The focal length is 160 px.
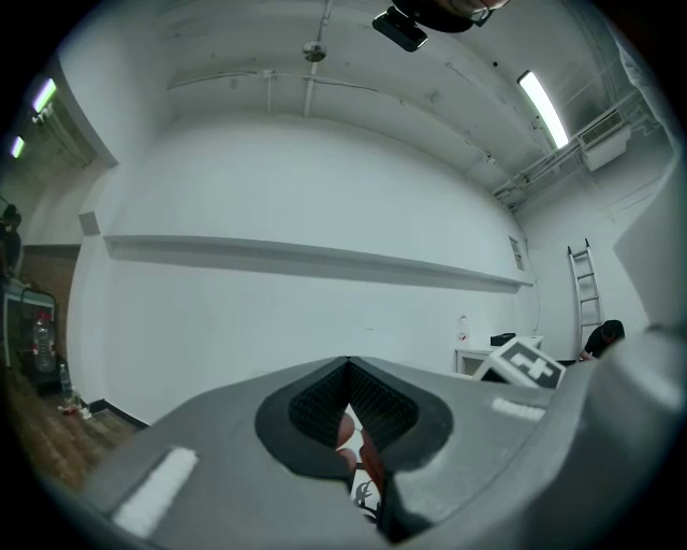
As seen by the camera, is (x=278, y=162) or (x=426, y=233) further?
(x=426, y=233)

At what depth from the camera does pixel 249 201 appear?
2.895 ft

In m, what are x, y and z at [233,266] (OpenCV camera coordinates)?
(-0.704, -0.051, 0.901)

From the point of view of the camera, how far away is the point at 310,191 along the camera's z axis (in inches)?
39.98

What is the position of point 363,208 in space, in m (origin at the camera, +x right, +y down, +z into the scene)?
(0.128, -0.469, 1.091)

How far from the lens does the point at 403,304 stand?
1145 mm

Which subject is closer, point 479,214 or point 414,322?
point 414,322

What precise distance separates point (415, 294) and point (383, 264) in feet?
1.153

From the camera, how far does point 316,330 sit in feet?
3.115

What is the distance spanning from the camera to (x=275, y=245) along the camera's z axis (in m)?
0.910

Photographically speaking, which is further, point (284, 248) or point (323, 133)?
point (323, 133)

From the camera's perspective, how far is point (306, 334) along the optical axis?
926 millimetres

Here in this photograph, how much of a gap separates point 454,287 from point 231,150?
223.3 cm

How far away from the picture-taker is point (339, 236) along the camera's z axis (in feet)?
3.234

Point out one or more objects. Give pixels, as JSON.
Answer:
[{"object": "ladder", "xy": [588, 290]}]

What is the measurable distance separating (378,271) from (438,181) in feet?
4.319

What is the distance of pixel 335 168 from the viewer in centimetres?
113.0

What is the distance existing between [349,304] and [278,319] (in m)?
0.453
